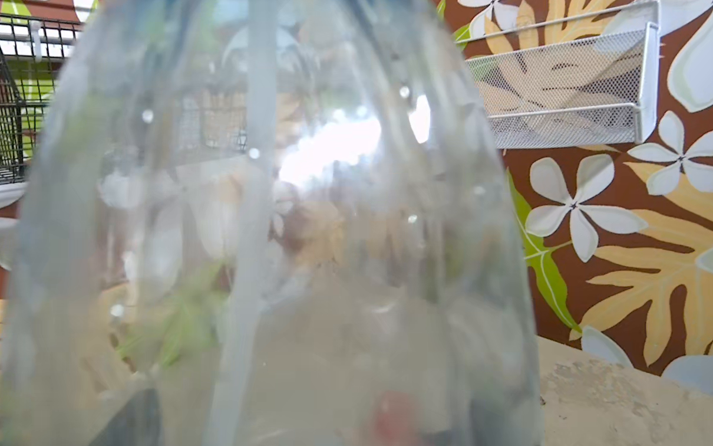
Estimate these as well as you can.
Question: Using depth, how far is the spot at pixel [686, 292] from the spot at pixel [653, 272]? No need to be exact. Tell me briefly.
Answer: ~39 millimetres

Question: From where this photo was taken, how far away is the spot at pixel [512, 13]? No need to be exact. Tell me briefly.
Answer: The depth is 590 millimetres.

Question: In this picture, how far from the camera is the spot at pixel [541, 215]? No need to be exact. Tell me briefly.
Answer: Somewhere near 640 millimetres.

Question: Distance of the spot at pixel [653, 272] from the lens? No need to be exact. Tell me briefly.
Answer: Around 579 millimetres.

